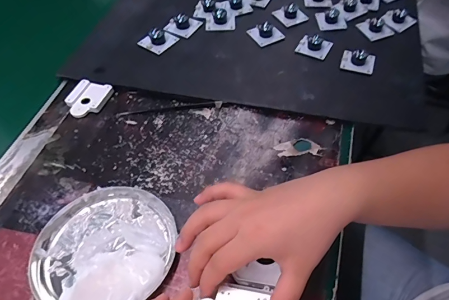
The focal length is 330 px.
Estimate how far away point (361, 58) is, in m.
0.45
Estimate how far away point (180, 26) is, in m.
0.48
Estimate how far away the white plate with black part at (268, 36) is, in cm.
48.8
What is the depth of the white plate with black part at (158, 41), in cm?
47.1
